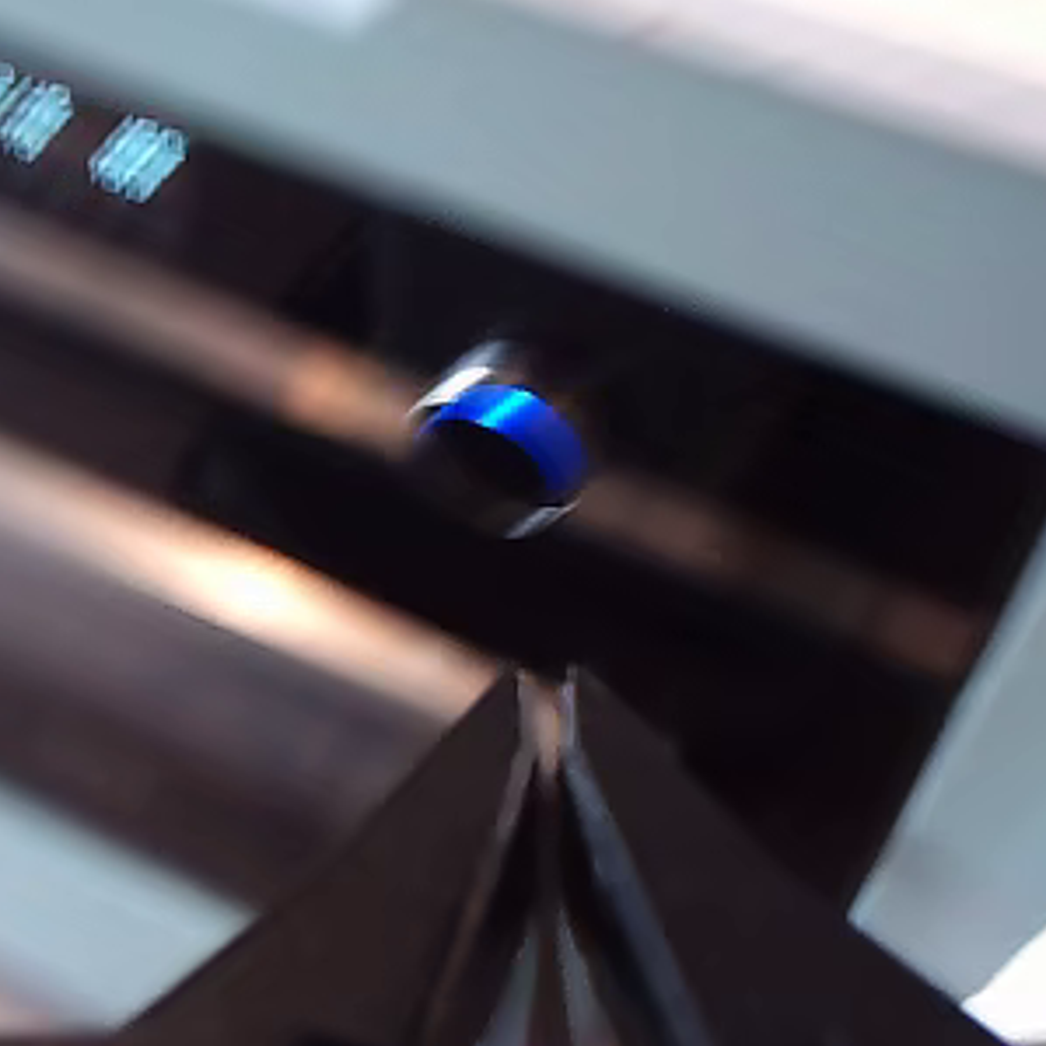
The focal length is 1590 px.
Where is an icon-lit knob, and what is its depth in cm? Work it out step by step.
Location: (502, 456)
Opposite edges: (441, 378), (550, 524)
Size in the image = √((550 − 441)² + (524 − 378)²) = 182 px
True size ≈ 5.1 cm
Depth = focal length × true size / size in the image = 1590 × 5.1 / 182 = 44.6 cm
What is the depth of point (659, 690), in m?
0.474
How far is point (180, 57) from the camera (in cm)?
38.8
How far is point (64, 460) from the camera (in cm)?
49.1
